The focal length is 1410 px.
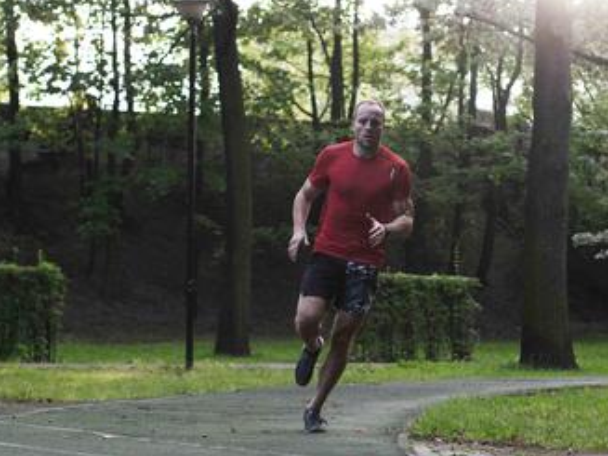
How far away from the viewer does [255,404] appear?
12563 mm

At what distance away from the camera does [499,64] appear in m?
41.0

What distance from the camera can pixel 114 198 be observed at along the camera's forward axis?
126ft

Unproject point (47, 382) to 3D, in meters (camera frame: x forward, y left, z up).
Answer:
(15.79, 2.82, -1.70)

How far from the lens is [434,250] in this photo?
44.4m

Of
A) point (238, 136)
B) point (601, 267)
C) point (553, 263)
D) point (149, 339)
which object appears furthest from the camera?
point (601, 267)

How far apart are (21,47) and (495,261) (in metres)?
17.6

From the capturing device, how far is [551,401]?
44.5ft

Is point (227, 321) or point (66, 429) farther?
point (227, 321)

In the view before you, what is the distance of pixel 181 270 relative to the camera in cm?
4033

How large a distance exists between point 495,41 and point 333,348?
2107 cm

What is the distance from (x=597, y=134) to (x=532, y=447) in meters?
29.6

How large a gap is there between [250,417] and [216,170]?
27000 millimetres

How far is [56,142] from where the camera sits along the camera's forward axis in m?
38.8

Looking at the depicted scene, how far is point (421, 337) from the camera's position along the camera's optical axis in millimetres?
23690

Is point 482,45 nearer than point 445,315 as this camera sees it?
No

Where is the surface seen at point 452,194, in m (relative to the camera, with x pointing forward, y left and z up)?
(37.72, -3.99, 0.90)

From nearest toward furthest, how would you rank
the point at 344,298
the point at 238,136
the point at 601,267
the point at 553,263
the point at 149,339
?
the point at 344,298 < the point at 553,263 < the point at 238,136 < the point at 149,339 < the point at 601,267

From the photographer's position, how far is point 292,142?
1462 inches

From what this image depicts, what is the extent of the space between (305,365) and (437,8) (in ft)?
64.9

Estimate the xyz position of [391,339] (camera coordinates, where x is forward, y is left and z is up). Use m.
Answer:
(23.11, -1.43, -1.83)

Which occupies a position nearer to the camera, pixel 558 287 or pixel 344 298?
pixel 344 298

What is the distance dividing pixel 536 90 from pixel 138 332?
55.2 feet
